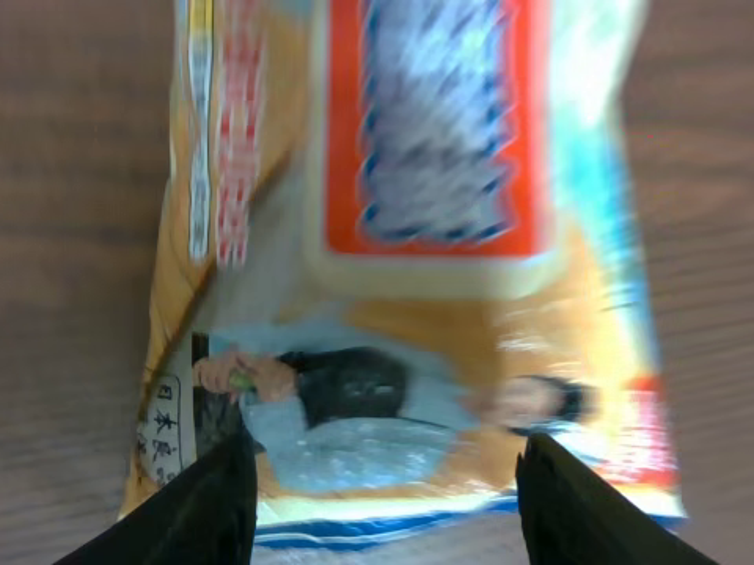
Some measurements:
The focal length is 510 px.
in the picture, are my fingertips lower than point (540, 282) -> yes
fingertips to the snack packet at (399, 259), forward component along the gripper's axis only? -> 16mm
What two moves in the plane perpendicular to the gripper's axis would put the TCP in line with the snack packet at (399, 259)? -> 4mm right; 35mm up
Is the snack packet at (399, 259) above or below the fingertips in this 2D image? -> above
